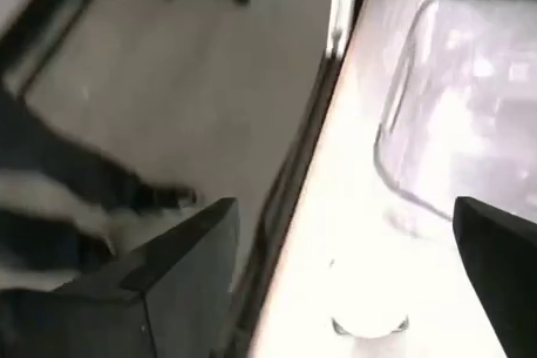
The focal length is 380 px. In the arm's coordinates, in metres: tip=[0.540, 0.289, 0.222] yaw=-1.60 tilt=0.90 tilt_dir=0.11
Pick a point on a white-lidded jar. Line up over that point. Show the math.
White-lidded jar: at (368, 323)
Spot straight below the gripper: (374, 311)
Error right in the picture ≈ -0.006 m
Error up in the picture ≈ -0.008 m
Picture right, in the arm's axes = (cos(yaw), sin(yaw)) = (cos(-1.60), sin(-1.60)) = (-0.029, -1.000)
Picture up, in the arm's axes = (-sin(yaw), cos(yaw)) = (1.000, -0.029)
Move = error right * picture right + error up * picture up = -0.006 * (-0.029, -1.000) + (-0.008) * (1.000, -0.029) = (-0.008, 0.006) m
Target = tip + move = (0.540, 0.289) + (-0.008, 0.006) = (0.532, 0.295) m
Length of the move = sqrt((-0.008)^2 + 0.006^2) = 0.010 m
Lined up to begin with (within 0.02 m)? 0.010 < 0.02, so yes
